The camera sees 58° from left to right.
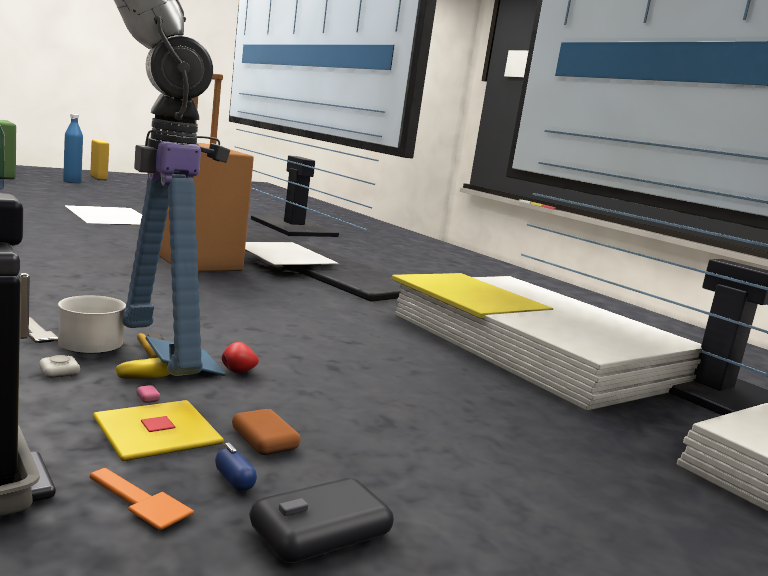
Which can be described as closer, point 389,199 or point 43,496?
point 43,496

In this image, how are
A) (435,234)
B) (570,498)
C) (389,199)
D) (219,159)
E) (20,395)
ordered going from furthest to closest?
(435,234), (389,199), (219,159), (20,395), (570,498)

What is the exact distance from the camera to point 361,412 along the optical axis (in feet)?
3.423

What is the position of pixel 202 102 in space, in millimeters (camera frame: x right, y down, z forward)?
(-1373, -1403, 5206)

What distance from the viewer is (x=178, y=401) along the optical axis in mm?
972

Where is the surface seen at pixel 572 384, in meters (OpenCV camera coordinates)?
(0.329, 0.169, 1.203)

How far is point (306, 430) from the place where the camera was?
37.74 inches

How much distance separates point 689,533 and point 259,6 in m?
2.447

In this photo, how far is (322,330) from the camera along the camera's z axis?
1408 mm

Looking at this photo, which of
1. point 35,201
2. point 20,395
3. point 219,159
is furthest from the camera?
point 35,201

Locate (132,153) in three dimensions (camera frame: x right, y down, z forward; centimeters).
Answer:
(-182.9, -97.8, 500.6)

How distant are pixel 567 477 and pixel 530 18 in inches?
222.92

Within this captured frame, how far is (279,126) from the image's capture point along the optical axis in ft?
8.467

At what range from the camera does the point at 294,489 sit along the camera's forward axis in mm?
806

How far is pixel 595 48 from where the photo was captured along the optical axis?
5.004 ft

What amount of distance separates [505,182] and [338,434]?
545.5 cm

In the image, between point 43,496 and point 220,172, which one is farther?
point 220,172

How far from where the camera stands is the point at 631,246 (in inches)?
208.97

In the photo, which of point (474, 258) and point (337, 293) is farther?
point (474, 258)

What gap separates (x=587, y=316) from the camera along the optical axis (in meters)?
1.473

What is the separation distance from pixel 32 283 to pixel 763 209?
4.744 ft

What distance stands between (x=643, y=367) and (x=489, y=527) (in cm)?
59.2

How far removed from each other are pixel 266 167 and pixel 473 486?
5.067 m
